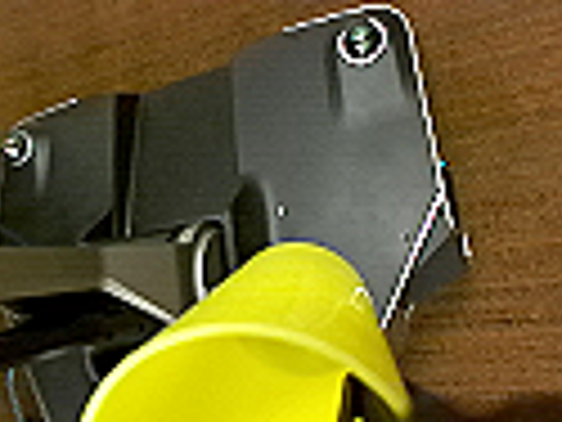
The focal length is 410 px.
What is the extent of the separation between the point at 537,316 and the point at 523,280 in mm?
59

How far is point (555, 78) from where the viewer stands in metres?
0.570

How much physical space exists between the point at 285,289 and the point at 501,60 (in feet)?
1.946

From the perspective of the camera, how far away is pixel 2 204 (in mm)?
655

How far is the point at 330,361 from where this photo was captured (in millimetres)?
155

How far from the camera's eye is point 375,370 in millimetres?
92

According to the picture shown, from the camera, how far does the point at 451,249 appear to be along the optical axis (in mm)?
458

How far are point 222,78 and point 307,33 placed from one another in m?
0.153

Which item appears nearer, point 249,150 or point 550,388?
point 249,150

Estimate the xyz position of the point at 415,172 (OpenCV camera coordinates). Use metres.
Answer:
(0.142, -0.040, 0.418)

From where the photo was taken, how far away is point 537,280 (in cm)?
57.2

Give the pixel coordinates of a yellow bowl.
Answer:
(263,347)

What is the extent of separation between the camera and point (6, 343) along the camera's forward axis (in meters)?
0.256

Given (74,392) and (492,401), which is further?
(492,401)

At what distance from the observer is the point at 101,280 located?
34.5 centimetres

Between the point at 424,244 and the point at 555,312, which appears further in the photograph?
the point at 555,312

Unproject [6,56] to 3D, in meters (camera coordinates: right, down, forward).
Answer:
(-0.615, -0.351, 0.970)

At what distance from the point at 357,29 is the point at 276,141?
0.158m
